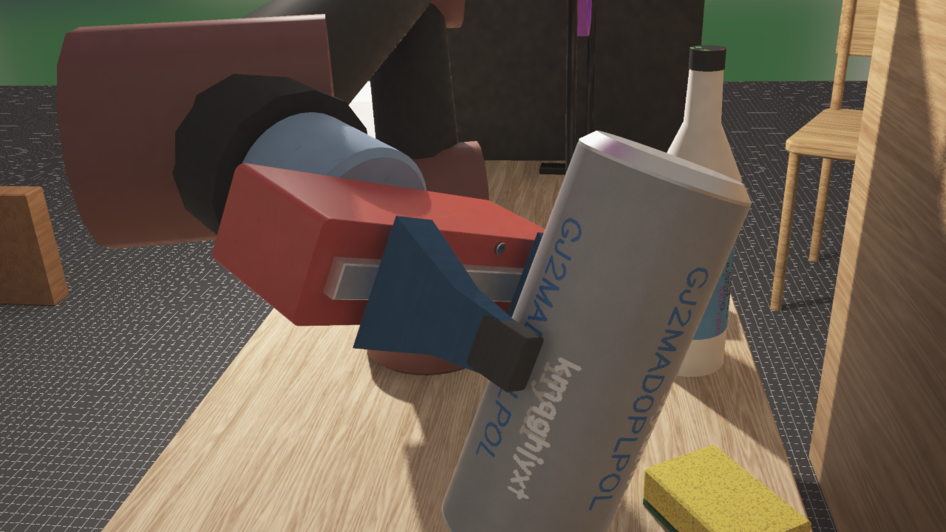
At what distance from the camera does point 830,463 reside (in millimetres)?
1510

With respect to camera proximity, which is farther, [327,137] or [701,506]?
[701,506]

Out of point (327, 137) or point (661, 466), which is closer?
point (327, 137)

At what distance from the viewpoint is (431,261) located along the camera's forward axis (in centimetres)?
24.9

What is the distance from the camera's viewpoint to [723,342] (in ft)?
2.62

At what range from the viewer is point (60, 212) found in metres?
3.15

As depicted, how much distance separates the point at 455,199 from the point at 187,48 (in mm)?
135

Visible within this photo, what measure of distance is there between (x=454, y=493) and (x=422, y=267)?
7.3 cm

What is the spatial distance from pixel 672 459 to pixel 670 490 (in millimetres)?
35

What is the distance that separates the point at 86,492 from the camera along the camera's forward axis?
162.4 centimetres

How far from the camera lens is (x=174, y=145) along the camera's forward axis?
35.3cm

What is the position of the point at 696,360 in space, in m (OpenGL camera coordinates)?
(0.211, -0.090, -0.789)

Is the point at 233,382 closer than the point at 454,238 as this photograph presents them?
No

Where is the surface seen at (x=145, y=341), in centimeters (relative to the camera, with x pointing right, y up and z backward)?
(-85.7, -19.8, -218.3)

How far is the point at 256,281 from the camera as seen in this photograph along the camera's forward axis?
0.27 m

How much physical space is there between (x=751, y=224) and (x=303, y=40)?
263.3cm

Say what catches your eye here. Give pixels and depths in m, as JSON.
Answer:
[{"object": "can", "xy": [600, 337], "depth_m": 0.231}]

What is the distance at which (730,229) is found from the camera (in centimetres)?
23.0
